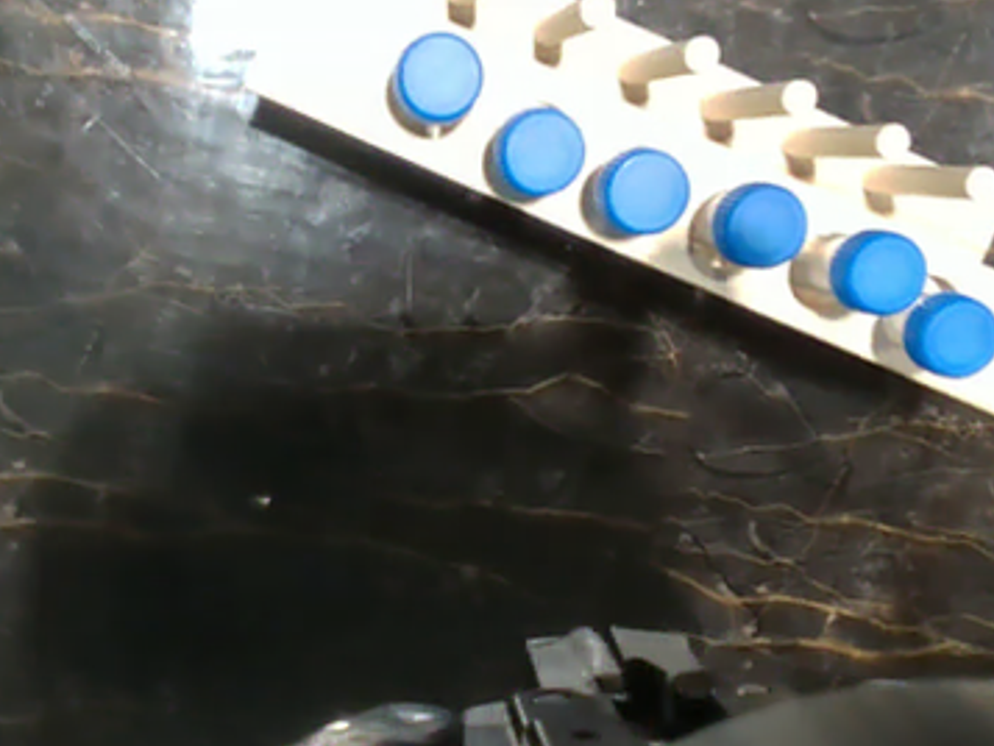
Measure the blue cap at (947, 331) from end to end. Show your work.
Physical size ≈ 2.1 cm
Opposite edges: (920, 304), (983, 367)
Apparent size = √((983 - 920)² + (367 - 304)²) = 89 px
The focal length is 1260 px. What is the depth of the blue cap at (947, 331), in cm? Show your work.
Distance from the camera = focal length × physical size / apparent size = 1260 × 2.1 / 89 = 29.7 cm
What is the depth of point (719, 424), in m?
0.431
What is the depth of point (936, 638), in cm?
45.2
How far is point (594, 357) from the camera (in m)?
0.423
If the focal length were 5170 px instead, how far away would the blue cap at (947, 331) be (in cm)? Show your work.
Distance from the camera = focal length × physical size / apparent size = 5170 × 2.1 / 89 = 122.0 cm
